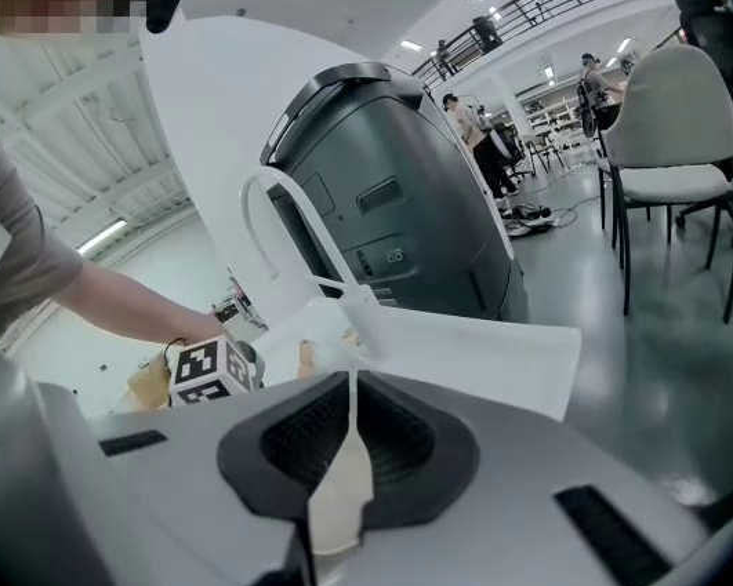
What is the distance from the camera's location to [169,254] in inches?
103.38

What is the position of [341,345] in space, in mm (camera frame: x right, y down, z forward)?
(-51, 111, 434)

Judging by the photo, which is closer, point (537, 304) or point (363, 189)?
point (363, 189)

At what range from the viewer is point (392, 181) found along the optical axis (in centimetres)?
43.5

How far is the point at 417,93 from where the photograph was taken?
0.373 metres

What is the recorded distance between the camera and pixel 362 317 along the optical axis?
298 millimetres

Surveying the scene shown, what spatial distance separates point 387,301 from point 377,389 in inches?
22.37

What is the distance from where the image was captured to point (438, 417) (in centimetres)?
6.8

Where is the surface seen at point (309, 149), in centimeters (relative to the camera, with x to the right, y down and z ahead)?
(-15.5, -39.9, 48.9)

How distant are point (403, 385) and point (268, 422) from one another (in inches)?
2.29

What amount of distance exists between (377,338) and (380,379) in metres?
0.218

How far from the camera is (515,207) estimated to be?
5.230 ft

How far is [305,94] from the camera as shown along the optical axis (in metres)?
0.330

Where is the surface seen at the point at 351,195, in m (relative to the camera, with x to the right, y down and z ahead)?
(-0.038, -0.254, 0.504)

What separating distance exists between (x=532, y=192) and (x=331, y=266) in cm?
340.8

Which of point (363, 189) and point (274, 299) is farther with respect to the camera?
point (274, 299)

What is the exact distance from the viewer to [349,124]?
0.395 m

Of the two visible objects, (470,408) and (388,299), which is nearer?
(470,408)

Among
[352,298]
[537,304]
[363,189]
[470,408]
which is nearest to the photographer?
[470,408]

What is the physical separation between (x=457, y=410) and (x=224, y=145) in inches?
34.59

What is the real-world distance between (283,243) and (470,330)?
25.24 inches

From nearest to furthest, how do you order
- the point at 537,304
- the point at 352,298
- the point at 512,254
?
the point at 352,298 → the point at 512,254 → the point at 537,304

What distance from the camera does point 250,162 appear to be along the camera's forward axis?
58.0 cm
